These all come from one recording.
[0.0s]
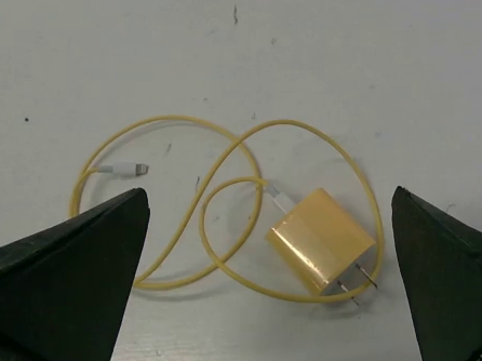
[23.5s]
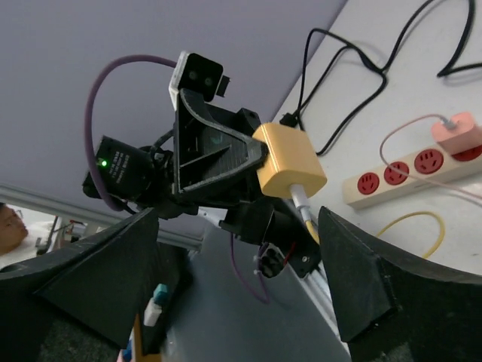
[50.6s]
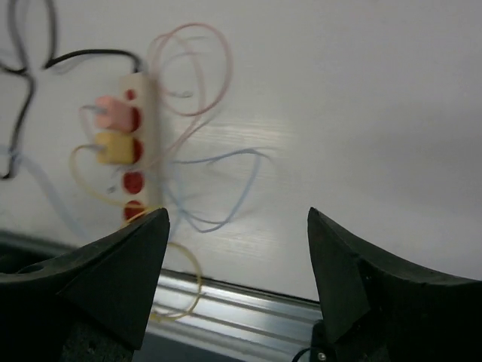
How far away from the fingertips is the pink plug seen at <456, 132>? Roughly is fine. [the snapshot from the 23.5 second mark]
About 32 cm from the pink plug seen at <456, 132>.
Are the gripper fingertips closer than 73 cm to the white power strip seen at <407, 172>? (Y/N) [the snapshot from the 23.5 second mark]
Y
